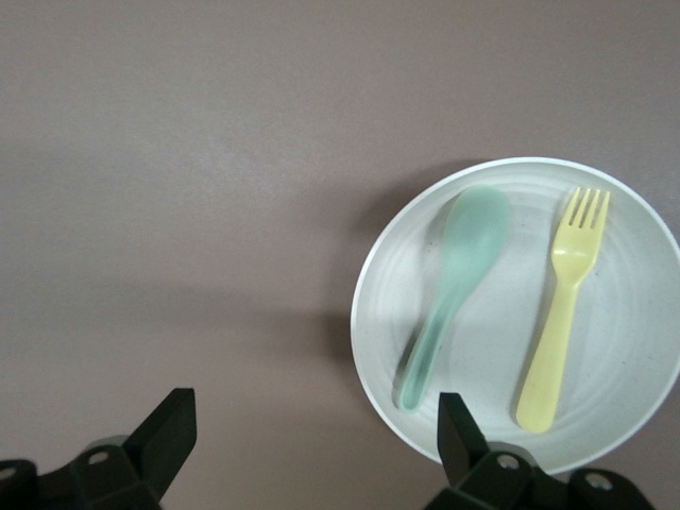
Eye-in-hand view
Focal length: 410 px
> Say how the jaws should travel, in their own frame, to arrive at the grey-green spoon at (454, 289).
8 cm to the right, 4 cm up, 9 cm forward
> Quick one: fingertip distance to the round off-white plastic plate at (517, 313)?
16 cm
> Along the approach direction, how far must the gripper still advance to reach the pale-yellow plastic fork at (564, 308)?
9 cm
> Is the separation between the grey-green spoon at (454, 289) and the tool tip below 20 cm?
yes
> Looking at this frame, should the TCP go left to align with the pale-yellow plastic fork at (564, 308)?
no
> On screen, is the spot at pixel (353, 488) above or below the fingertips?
below
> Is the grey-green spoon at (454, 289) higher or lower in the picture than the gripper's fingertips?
higher
